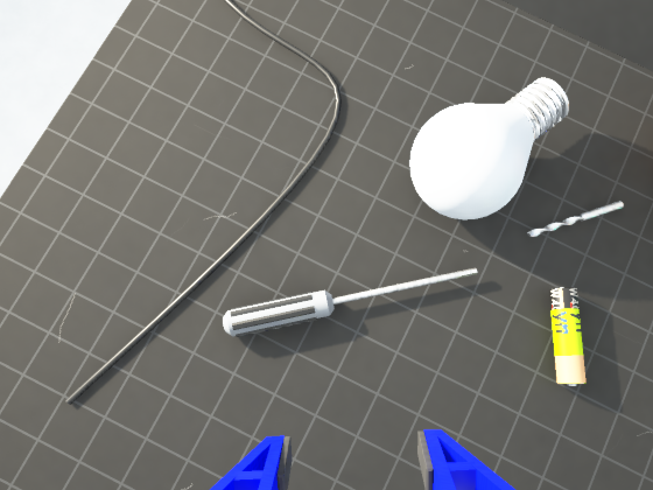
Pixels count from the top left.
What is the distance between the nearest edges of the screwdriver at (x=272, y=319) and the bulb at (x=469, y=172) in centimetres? 2.7
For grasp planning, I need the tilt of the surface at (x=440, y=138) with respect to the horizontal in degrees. 40
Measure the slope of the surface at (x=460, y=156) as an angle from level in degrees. 25
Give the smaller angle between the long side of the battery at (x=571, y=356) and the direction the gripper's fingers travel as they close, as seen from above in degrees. 89
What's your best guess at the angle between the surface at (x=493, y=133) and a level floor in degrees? 14
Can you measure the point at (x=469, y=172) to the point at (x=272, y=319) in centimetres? 12.2
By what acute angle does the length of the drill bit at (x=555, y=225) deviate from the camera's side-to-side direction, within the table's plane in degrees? 18
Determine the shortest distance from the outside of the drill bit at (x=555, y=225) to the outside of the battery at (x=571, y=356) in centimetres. 3.1
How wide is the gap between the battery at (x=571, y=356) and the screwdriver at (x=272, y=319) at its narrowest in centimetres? 4.0
